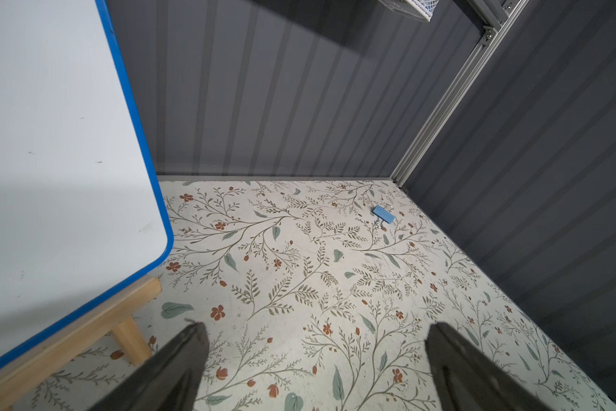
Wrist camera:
Q1. What lateral correction lines the TCP up with the blue-framed whiteboard @ (53, 139)?
A1. Left 5.9 inches.

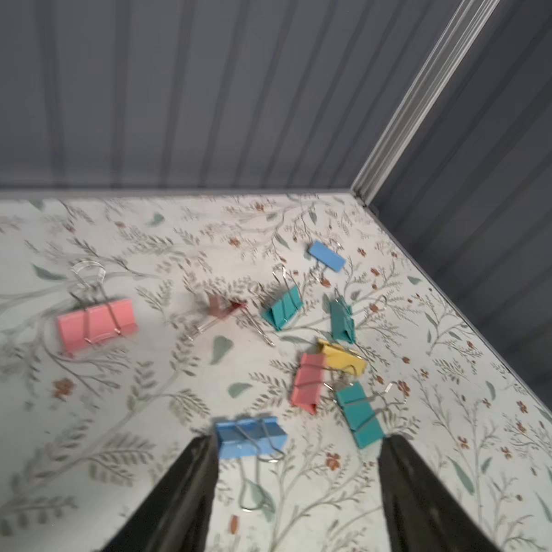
Q2. What lateral correction lines the TCP up with the blue clip @ (251, 437)?
A2. Left 1.2 inches.

